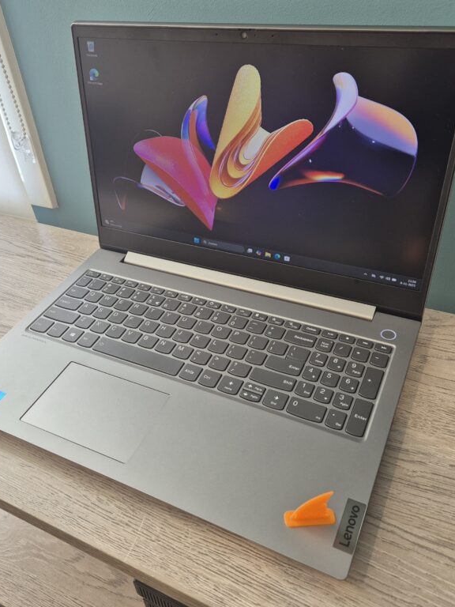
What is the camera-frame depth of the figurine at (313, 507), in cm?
34.2
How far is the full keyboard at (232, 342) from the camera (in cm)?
49.3
